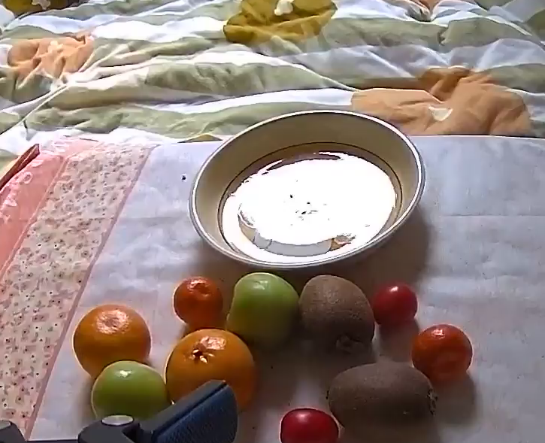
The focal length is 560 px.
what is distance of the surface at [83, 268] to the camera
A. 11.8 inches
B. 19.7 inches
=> B
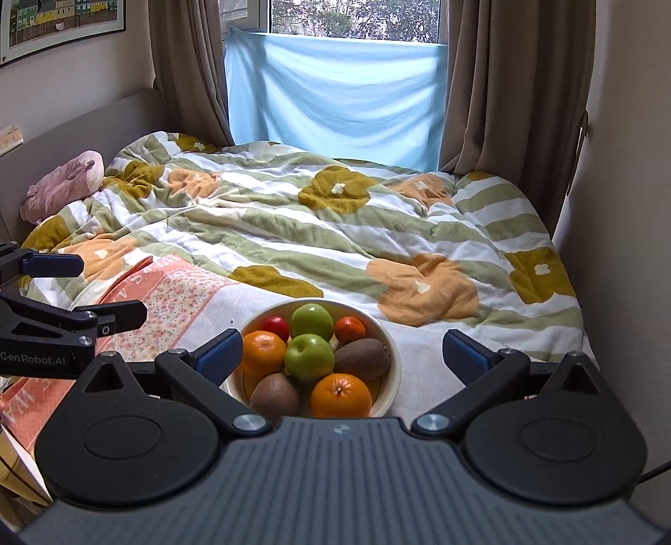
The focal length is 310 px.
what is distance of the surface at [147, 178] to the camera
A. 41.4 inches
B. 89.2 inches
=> A
